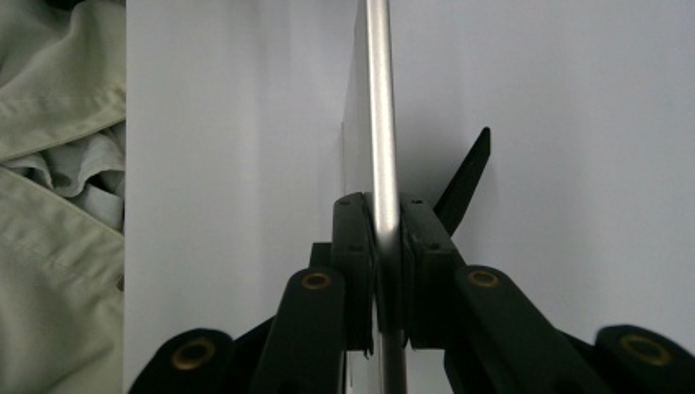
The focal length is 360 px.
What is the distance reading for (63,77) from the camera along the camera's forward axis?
0.948 feet

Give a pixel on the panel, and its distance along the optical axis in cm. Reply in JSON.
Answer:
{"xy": [379, 99], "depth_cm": 9.0}

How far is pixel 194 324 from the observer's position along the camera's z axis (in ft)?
0.802

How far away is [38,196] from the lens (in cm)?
25.9

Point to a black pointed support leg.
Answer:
(464, 173)

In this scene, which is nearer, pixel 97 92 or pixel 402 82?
pixel 402 82

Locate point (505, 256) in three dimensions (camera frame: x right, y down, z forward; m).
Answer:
(0.105, 0.040, 0.234)

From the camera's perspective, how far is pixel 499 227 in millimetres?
236

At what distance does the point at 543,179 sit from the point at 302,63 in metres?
0.184

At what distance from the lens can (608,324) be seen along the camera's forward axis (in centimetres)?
22.7

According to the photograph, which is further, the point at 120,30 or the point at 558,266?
the point at 120,30

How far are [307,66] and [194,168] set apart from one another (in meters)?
0.108

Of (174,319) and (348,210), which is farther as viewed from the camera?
(174,319)

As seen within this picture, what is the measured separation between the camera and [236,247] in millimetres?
246

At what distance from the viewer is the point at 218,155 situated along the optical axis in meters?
0.252

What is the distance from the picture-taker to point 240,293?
9.60 inches

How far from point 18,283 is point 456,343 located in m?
0.307

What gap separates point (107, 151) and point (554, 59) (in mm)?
344

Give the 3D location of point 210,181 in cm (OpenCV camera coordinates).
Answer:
(-9.6, -1.1, 25.1)
